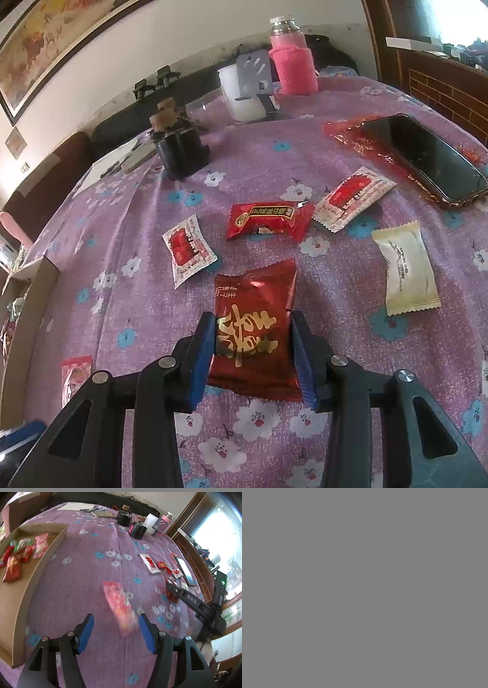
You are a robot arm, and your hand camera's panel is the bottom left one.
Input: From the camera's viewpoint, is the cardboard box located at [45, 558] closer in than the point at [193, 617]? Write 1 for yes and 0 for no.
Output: 1
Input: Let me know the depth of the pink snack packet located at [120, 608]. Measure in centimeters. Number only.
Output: 14.3
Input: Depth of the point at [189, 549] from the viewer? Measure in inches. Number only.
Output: 34.5
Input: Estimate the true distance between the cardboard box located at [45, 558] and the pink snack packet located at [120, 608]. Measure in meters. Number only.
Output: 0.153
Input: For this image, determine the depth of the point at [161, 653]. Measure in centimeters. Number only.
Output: 5.1
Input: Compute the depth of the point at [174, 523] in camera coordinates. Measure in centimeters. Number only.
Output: 113.3
